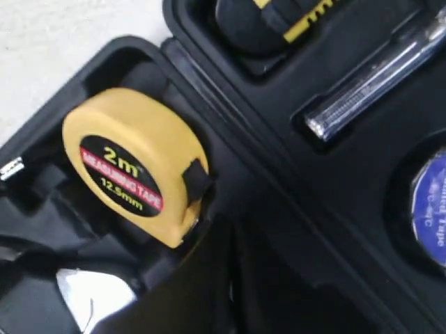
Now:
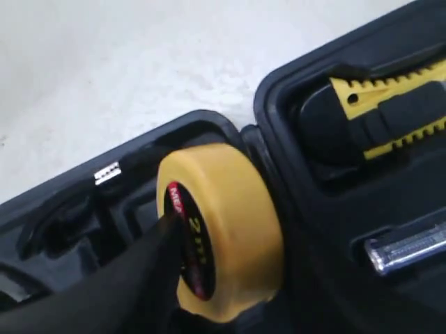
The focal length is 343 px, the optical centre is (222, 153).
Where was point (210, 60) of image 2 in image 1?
out of view
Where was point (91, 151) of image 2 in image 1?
out of view
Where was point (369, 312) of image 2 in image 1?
on the gripper
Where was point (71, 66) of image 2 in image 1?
out of view
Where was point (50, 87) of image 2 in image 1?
out of view
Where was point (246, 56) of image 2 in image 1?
out of view
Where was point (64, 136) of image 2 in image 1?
out of view
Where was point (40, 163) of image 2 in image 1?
out of view
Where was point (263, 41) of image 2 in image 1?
out of view
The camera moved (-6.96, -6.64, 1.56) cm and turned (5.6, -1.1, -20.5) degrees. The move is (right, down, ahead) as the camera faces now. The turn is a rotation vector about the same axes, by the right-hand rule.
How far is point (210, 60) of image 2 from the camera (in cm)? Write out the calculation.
In image 1: out of view, so can't triangulate
Depth by eye: about 15.7 cm
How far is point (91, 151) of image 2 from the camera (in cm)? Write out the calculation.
In image 1: out of view, so can't triangulate
Depth by eye: about 16.5 cm
